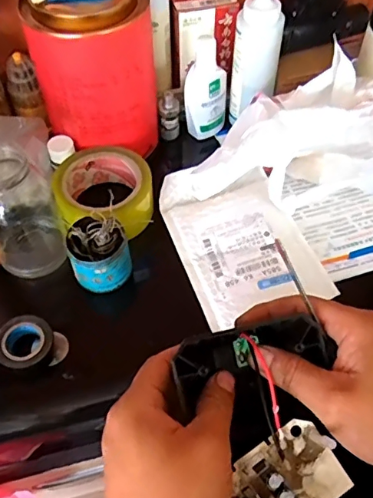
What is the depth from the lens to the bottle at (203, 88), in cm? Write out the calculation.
Opposite edges: (207, 35), (203, 140)
Real size across the line of sight ~ 12.4 cm
Size in pixels = sqrt((207 - 203)**2 + (140 - 35)**2) = 105 px
Focal length ~ 490 px
Distance from the camera = focal length * real size / size in pixels = 490 * 12.4 / 105 = 57.9 cm
